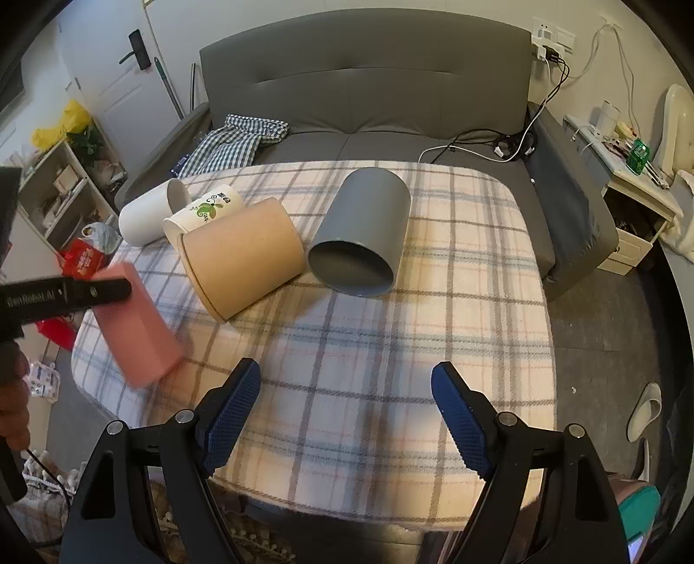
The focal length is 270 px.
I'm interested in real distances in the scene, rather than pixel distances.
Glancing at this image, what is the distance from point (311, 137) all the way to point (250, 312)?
0.768 metres

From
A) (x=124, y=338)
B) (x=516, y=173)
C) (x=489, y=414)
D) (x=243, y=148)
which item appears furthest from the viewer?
(x=243, y=148)

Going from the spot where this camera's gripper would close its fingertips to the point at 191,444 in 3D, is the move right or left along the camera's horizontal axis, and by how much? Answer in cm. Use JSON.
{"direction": "left", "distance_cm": 4.9}

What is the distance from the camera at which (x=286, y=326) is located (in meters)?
0.223

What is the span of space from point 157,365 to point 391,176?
248 mm

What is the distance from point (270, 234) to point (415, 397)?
16.1 cm

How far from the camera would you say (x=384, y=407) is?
0.180 m

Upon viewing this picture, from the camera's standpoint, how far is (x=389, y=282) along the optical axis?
0.211 meters

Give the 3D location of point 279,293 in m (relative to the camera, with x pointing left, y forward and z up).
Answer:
(0.062, 0.241, -0.002)

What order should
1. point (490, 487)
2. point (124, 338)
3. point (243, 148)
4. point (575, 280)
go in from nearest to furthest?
point (490, 487) < point (124, 338) < point (575, 280) < point (243, 148)

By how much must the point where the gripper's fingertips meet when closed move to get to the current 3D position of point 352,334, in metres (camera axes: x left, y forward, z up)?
(-0.003, 0.084, 0.002)

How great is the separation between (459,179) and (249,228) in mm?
266

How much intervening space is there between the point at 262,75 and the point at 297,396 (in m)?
0.990

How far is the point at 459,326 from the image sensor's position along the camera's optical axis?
206mm

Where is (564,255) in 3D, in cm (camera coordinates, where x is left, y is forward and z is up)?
(-48.6, 44.9, 8.0)

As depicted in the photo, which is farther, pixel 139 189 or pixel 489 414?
pixel 139 189

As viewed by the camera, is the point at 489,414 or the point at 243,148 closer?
the point at 489,414

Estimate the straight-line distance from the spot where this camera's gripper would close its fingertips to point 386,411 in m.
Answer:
0.075

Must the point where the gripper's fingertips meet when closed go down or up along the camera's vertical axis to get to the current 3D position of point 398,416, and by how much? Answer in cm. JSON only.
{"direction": "down", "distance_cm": 5.3}

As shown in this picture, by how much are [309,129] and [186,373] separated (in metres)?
0.893

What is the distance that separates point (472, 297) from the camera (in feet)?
0.712

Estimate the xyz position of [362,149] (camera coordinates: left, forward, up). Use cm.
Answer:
(-4.7, 71.3, 42.2)

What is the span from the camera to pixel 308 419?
18.1cm

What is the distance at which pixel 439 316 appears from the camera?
213mm

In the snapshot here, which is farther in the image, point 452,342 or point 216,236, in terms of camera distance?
point 452,342

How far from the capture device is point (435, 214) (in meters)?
0.273

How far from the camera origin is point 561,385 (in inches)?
22.36
